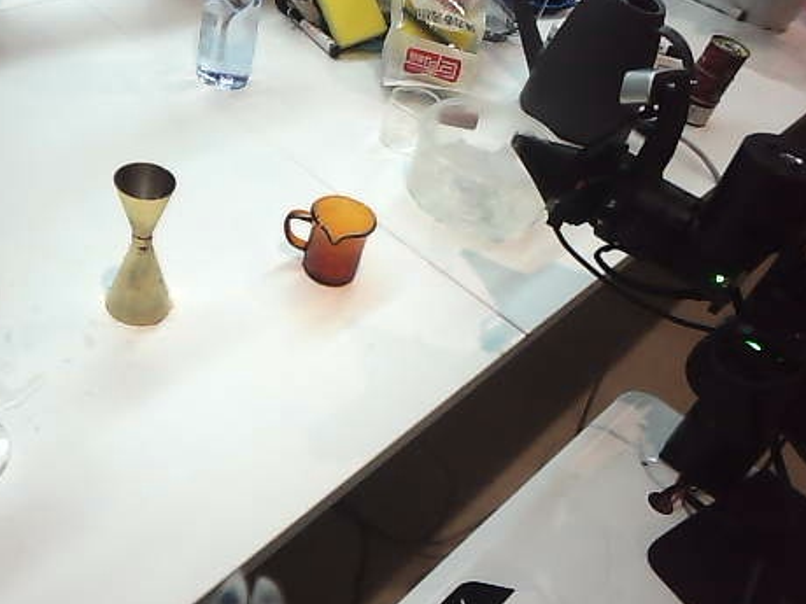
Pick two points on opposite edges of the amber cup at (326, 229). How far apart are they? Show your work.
True size ~ 7.5 cm
Endpoints: (308, 274), (341, 196)
Size in pixels = sqrt((341 - 308)**2 + (274 - 196)**2) = 85 px
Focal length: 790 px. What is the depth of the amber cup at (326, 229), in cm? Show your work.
Distance = focal length * true size / size in pixels = 790 * 7.5 / 85 = 69.7 cm
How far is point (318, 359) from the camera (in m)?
0.642
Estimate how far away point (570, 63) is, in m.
0.946
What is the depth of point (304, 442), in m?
0.580
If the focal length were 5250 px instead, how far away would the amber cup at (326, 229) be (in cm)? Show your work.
Distance = focal length * true size / size in pixels = 5250 * 7.5 / 85 = 463.2 cm
